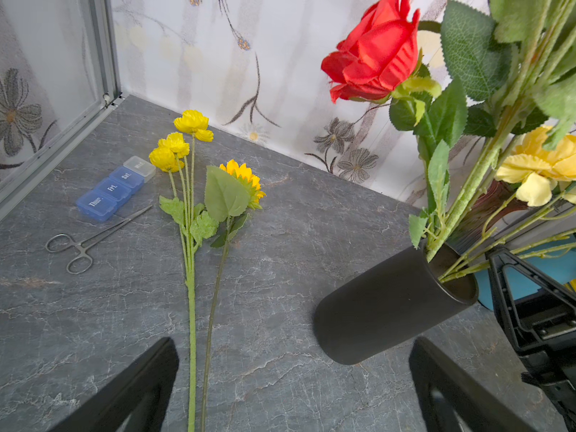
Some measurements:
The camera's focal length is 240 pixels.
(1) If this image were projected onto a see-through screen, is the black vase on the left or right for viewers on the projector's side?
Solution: right
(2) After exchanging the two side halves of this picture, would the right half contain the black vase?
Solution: no
